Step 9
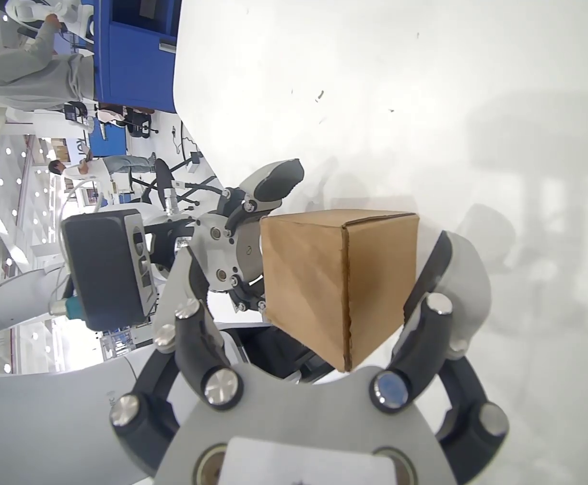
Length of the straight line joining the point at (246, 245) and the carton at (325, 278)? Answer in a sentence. It comes to 10.2 centimetres.
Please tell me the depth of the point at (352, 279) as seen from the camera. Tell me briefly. Maybe 11.6 centimetres.
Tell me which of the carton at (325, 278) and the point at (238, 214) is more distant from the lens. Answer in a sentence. The farther one is the point at (238, 214).
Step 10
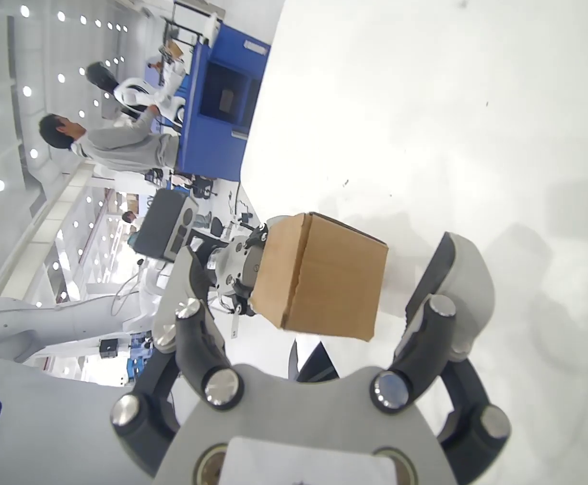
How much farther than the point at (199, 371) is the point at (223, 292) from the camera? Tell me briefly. 19.7 centimetres behind.
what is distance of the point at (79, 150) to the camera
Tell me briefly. Depth: 132.9 centimetres.
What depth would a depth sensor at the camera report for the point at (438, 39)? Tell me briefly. Maybe 19.2 centimetres.
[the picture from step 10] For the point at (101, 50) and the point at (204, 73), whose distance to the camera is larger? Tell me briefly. the point at (101, 50)
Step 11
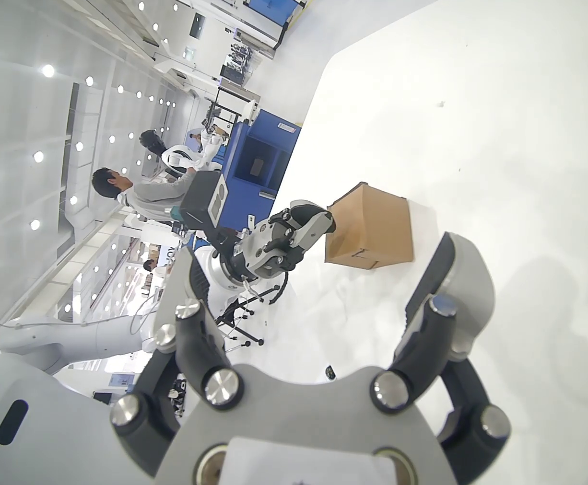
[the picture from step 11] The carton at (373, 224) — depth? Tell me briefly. Around 25.9 centimetres.
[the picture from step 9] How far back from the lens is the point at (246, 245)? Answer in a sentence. It's about 20.6 centimetres away.
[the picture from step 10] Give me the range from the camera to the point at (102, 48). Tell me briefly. 420.4 centimetres.
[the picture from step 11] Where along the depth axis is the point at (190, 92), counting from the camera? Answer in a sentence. The point at (190, 92) sits about 539.6 centimetres away.
